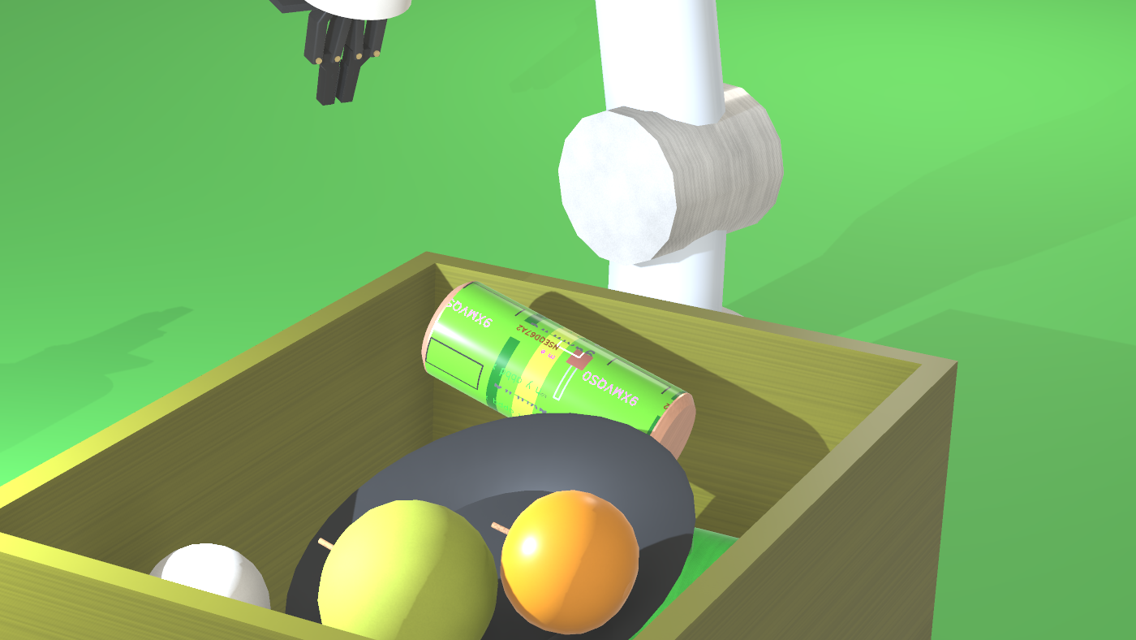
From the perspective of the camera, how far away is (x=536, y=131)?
2128 mm

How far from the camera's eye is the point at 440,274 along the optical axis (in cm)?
129.5

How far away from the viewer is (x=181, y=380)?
1.573 m

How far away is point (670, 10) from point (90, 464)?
0.578 meters

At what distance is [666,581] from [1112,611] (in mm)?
371

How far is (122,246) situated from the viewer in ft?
5.944

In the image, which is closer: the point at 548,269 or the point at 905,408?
the point at 905,408

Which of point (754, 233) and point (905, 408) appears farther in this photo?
point (754, 233)

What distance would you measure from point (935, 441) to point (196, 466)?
35.4 centimetres

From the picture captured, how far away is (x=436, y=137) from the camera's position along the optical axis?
2102mm

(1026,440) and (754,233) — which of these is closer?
(1026,440)

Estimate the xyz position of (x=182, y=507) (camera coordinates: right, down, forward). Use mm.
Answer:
(-177, 86, 1119)

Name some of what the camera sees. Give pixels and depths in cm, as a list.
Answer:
- can (545, 367): 118.9 cm

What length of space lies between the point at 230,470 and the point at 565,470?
15.9cm

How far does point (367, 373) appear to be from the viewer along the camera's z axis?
49.24 inches

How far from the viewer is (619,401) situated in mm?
1176

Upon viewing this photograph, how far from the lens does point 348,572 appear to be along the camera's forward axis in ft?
3.328

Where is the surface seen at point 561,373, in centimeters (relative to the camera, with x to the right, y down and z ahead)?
(-0.3, 2.6, 118.6)
